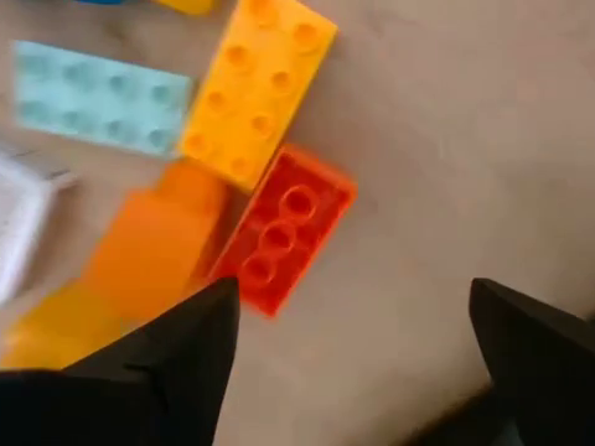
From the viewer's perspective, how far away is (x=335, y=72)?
0.14m

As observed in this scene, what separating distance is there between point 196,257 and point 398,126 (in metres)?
0.09

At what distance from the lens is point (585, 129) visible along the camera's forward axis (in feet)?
0.45

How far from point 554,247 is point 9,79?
0.736ft

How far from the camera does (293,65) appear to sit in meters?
0.13

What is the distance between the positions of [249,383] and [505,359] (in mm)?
140

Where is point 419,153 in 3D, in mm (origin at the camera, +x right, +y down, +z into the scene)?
(46, -26, 149)

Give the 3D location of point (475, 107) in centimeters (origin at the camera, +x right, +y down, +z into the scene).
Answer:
(6.4, -4.2, 14.1)

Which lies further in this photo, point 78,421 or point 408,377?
point 408,377

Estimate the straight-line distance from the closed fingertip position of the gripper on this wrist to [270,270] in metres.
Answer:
0.04

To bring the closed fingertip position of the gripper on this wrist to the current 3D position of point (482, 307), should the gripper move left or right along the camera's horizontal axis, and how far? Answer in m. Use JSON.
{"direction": "right", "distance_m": 0.029}

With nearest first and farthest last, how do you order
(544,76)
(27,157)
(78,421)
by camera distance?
(78,421) → (544,76) → (27,157)

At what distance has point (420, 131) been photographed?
0.15 m

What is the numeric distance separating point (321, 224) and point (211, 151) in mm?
45

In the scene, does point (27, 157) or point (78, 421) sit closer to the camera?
point (78, 421)

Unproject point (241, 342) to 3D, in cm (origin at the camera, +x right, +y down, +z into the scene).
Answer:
(-2.6, 5.6, 19.0)

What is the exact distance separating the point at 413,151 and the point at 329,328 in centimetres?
8.6

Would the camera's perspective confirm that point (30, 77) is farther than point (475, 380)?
No

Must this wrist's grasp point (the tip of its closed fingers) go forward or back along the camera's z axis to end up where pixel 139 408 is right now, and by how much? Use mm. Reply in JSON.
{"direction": "back", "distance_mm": 49}

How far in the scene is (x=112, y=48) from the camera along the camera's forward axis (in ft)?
0.50

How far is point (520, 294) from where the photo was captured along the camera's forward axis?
0.296 ft

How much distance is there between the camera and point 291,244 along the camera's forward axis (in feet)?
0.45

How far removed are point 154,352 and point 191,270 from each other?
0.244 ft

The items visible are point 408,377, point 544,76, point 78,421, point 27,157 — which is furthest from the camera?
point 408,377

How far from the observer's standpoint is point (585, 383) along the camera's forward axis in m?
0.06

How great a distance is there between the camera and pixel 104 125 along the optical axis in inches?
6.11

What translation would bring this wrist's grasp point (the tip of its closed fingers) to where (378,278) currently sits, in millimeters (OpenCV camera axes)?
(18, 4, 61)
